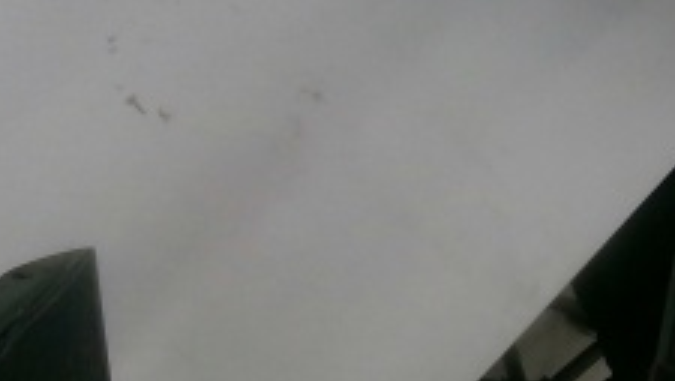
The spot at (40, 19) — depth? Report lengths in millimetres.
212
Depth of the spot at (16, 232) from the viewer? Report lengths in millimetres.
213
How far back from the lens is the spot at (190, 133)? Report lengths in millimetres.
224
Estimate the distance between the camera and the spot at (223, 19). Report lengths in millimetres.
224
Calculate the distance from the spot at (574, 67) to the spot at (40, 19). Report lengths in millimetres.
190
